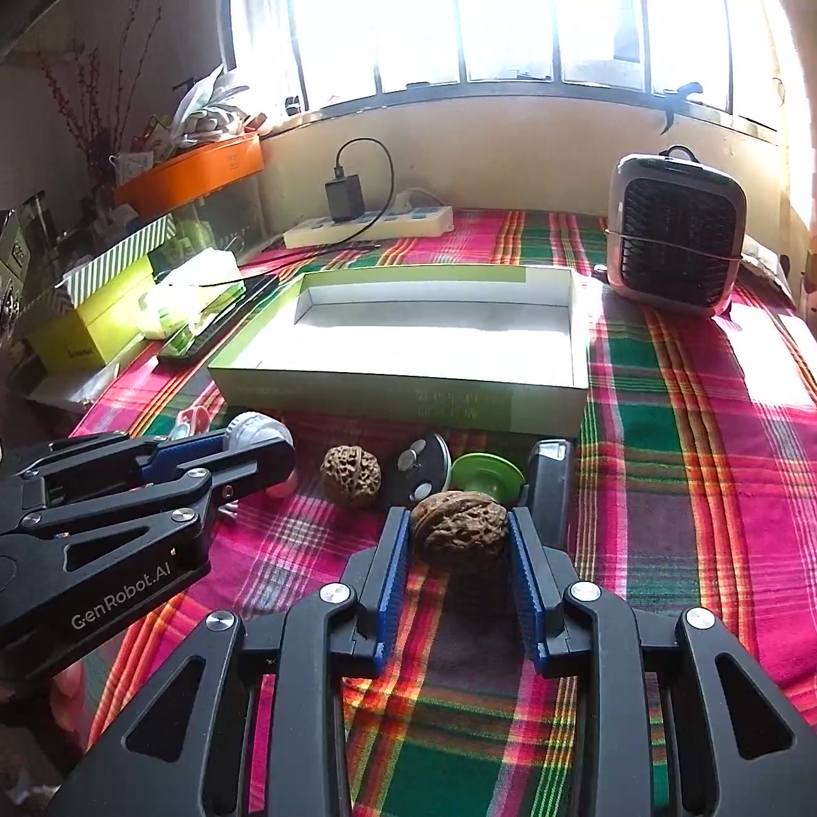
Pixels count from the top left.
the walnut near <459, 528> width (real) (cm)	2.8
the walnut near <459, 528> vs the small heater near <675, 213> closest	walnut
